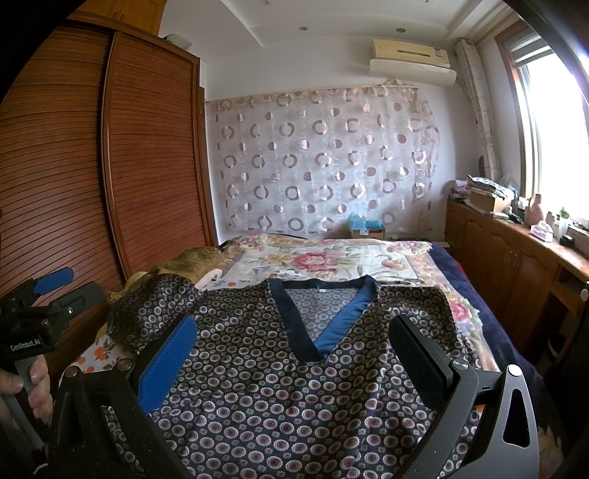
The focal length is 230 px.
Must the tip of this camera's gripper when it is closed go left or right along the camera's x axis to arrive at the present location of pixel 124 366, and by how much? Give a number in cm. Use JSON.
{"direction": "left", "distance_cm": 6.4}

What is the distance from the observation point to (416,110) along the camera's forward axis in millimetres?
1646

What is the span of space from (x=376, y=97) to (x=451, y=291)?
72.57 inches

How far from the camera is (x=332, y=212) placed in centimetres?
219.8

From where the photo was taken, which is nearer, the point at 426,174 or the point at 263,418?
the point at 263,418

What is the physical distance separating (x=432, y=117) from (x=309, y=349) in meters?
2.36

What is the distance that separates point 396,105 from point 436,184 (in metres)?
0.86

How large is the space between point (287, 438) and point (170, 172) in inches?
50.40

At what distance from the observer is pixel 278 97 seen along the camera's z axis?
6.161 ft

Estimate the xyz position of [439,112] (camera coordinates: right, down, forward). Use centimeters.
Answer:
(145.0, -138.2, 159.2)

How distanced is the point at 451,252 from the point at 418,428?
2159 millimetres

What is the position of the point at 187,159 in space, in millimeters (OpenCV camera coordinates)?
(-638, -560, 1196)

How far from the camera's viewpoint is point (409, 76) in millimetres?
1486

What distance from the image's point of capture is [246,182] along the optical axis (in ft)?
7.42

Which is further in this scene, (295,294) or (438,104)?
(438,104)

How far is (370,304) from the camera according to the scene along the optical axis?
0.43 meters

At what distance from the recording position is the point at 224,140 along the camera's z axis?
2137 mm

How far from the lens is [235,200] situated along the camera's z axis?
2.36 metres

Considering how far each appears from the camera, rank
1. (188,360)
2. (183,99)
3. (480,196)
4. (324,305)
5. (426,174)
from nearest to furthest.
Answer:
(188,360)
(324,305)
(183,99)
(480,196)
(426,174)

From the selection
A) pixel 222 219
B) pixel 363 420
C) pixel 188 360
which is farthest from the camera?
pixel 222 219

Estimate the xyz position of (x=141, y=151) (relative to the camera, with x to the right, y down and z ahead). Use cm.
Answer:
(-72.0, -47.6, 83.6)

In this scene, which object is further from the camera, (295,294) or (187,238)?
(187,238)

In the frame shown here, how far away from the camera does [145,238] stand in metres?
0.92

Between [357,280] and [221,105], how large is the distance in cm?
239.9

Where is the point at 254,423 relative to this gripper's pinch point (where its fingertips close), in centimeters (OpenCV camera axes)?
(-4.6, 16.4, 8.1)

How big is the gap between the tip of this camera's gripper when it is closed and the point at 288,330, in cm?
26.3

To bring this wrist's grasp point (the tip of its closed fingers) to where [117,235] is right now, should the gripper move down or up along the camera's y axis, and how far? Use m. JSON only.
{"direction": "up", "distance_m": 0.105}
